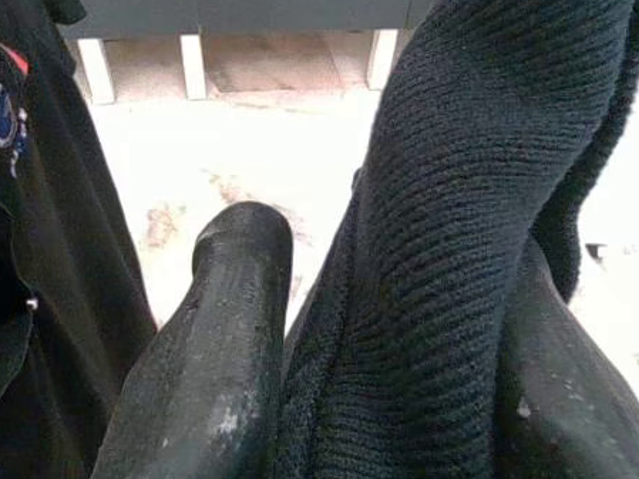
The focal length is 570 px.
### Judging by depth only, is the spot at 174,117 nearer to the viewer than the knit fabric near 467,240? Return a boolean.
False

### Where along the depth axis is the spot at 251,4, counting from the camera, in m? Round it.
0.90 m.

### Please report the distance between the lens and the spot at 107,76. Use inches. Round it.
42 in.

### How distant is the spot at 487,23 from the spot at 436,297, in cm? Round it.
3 cm.

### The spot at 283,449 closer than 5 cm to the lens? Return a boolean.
False

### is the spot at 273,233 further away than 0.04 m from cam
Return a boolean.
True

